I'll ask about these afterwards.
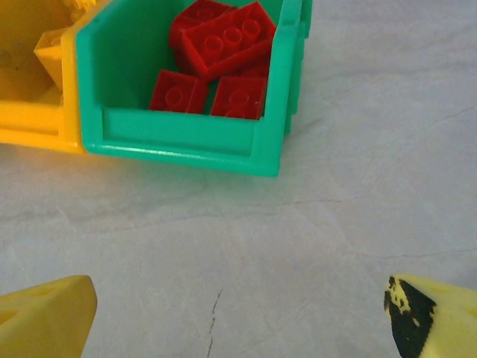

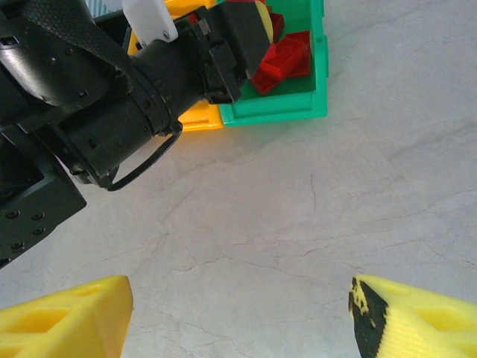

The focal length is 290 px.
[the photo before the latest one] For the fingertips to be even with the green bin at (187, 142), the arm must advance 8.8 centimetres.
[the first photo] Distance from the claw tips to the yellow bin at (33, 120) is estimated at 17.8 centimetres.
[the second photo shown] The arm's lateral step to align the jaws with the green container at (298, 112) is 6.7 centimetres right.
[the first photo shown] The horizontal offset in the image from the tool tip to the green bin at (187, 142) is 2.9 centimetres left.
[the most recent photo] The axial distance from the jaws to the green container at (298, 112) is 25.6 centimetres.
